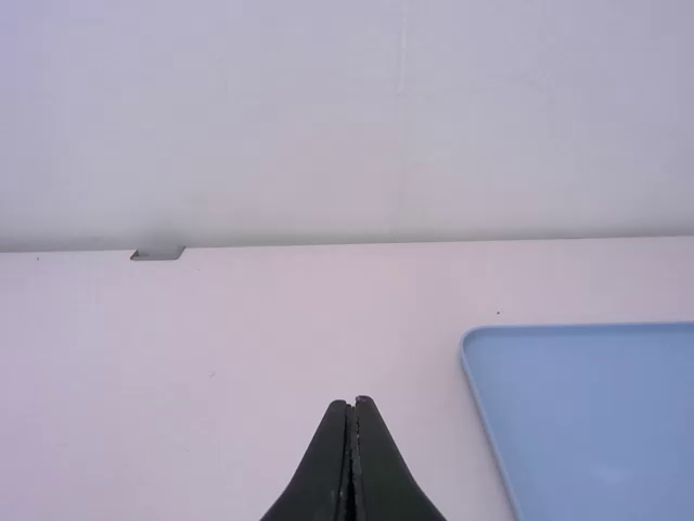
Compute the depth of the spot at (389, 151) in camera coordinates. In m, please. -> ~0.536 m.
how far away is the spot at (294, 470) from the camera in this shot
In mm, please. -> ~295 mm.
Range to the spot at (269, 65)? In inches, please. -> ~19.0 in.
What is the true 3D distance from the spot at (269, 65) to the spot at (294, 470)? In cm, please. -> ~41.9 cm.
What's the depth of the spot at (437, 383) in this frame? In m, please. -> ~0.360 m.
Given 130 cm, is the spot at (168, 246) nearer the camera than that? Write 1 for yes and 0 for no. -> 1
